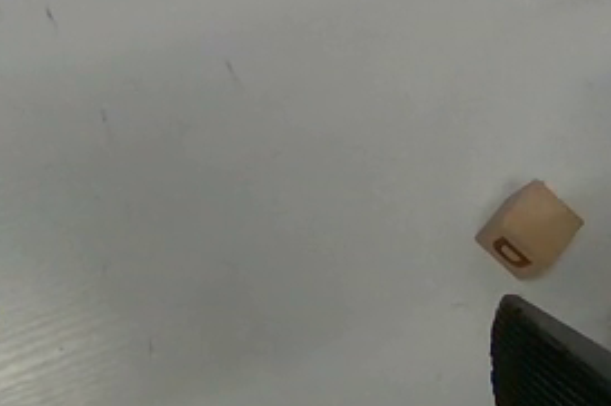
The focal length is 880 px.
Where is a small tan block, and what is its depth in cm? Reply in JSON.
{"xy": [531, 230], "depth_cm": 39.0}
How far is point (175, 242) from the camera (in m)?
0.388
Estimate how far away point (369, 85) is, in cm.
42.8
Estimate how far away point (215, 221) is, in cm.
39.4
